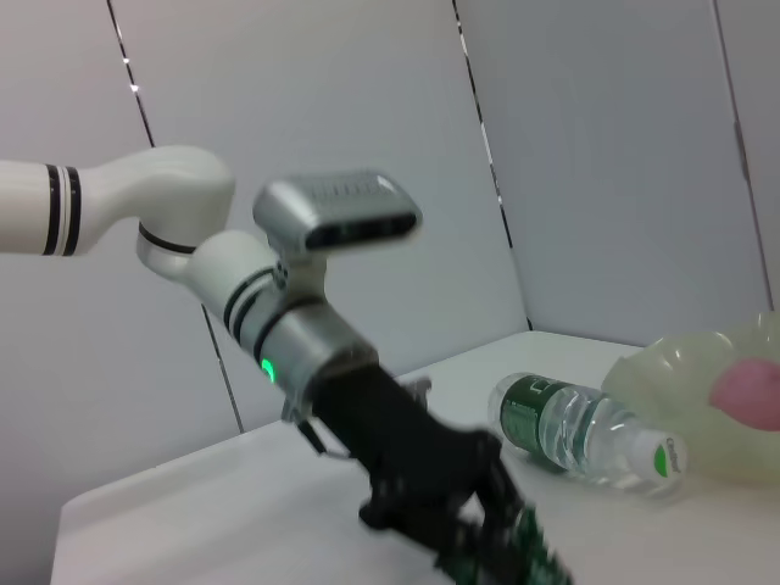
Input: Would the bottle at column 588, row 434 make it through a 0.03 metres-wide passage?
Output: No.
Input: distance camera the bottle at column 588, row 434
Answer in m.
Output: About 0.480 metres.
